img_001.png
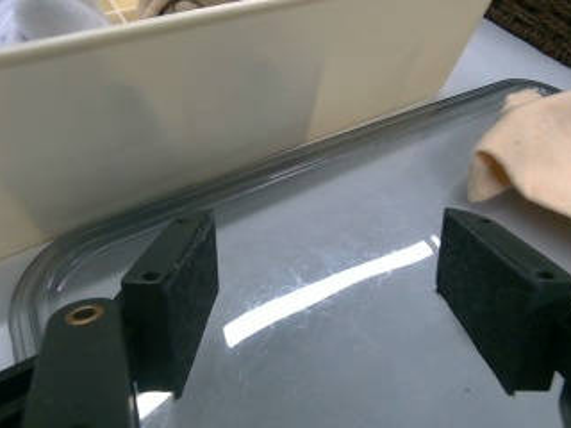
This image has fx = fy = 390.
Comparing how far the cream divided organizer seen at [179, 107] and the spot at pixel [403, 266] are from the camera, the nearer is the cream divided organizer seen at [179, 107].
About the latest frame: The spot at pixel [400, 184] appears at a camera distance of 181 mm.
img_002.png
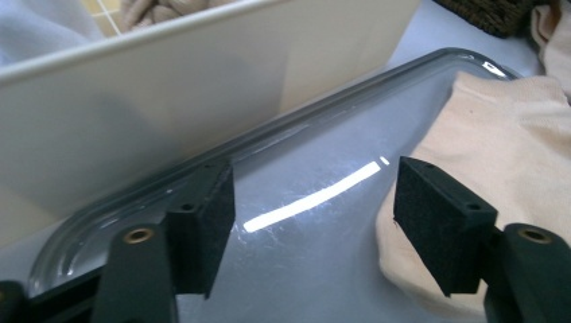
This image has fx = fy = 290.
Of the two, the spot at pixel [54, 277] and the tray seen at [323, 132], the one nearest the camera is the spot at pixel [54, 277].
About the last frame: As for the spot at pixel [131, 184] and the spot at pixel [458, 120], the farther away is the spot at pixel [458, 120].
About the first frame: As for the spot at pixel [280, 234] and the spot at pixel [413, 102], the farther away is the spot at pixel [413, 102].
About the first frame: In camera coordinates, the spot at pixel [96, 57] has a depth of 100 mm.
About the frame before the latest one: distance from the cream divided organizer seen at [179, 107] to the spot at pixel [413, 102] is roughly 138 mm
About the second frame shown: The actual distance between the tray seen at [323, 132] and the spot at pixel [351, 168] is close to 27 mm.
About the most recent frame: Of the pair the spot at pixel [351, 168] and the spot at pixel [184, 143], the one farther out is the spot at pixel [351, 168].
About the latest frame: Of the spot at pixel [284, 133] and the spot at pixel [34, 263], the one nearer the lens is the spot at pixel [34, 263].
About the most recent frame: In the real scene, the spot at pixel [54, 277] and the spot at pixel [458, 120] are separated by 213 mm, point to point.
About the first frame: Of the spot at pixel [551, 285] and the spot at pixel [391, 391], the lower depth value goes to the spot at pixel [551, 285].
